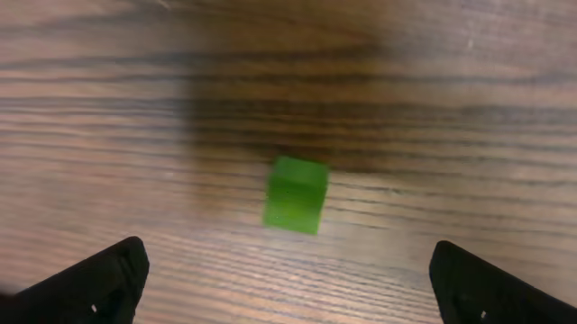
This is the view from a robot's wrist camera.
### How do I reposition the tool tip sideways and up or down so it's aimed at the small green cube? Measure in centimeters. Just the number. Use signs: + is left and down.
[-0.3, -0.1]

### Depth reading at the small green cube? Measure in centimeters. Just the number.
12.9

